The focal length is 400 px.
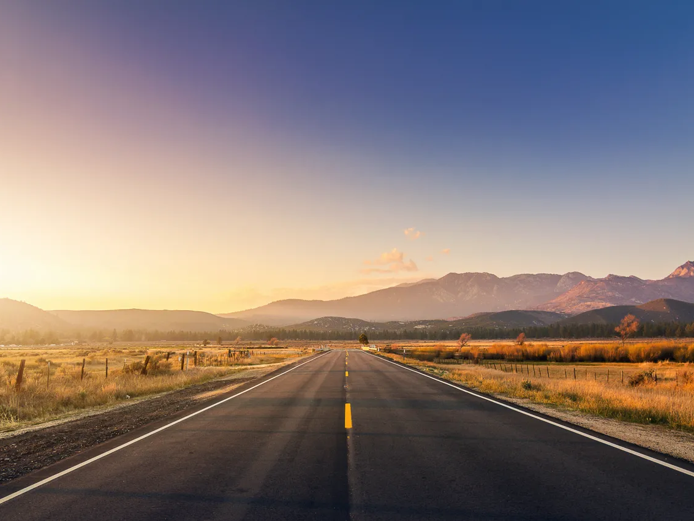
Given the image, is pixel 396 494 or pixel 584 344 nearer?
pixel 396 494

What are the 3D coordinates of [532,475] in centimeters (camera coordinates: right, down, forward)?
(274, 317, 577)

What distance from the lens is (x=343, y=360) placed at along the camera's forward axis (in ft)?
145

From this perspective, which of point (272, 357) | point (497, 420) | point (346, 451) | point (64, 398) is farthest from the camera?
point (272, 357)

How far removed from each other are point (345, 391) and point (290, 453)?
9576 mm

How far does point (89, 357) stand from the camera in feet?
189

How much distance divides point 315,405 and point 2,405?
10652 mm

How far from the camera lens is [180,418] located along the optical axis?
1114 centimetres

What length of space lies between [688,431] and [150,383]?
69.5 feet

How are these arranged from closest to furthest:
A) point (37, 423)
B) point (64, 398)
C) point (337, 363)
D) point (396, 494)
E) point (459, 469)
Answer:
point (396, 494) < point (459, 469) < point (37, 423) < point (64, 398) < point (337, 363)

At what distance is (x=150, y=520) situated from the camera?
457cm

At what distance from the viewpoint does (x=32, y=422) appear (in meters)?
12.3

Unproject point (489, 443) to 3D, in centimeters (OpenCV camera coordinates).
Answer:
(279, 360, 772)

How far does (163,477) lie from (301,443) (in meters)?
2.63

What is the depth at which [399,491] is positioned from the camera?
5213 millimetres

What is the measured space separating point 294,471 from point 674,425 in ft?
31.1

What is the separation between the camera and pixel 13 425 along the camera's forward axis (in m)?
11.9

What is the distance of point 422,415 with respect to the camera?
10859mm

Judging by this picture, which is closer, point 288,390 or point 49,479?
point 49,479

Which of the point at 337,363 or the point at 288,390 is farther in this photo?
the point at 337,363

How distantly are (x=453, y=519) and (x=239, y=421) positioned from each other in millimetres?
7349

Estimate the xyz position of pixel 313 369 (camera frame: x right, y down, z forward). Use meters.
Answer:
(-2.48, 8.22, 30.01)

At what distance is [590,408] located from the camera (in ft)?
38.4
